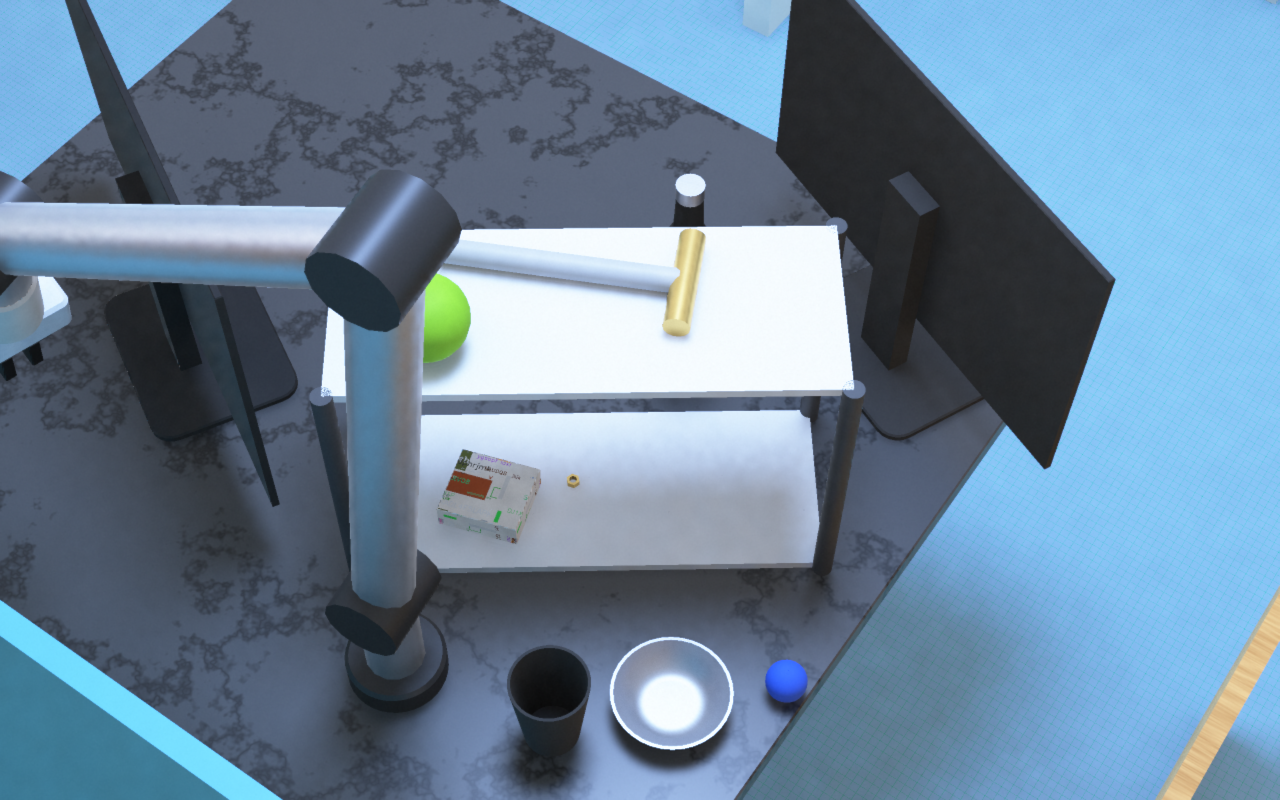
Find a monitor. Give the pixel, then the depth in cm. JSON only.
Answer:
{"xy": [169, 334], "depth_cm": 209.1}

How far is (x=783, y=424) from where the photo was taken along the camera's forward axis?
6.942ft

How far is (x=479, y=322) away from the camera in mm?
1793

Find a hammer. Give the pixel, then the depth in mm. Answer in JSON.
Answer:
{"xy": [604, 271], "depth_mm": 1800}

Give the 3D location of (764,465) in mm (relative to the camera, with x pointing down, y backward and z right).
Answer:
(71, -2085, 136)

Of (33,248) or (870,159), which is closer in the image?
(33,248)

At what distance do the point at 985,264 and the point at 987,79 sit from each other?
5.280 ft

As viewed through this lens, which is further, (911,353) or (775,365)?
(911,353)

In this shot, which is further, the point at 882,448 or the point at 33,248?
the point at 882,448

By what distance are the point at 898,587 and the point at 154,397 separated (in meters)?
1.204

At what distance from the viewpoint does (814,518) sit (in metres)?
2.047

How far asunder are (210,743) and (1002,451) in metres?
1.492

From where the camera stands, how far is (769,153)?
2357mm

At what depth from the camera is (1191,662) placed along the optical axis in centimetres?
277.9

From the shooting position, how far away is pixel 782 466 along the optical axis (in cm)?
208.4

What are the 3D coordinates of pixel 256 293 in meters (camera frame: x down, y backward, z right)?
(-0.123, -2.212, -0.444)

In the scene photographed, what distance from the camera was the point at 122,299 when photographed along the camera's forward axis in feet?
7.233

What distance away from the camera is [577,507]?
2052mm

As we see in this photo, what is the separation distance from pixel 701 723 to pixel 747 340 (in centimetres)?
40.3
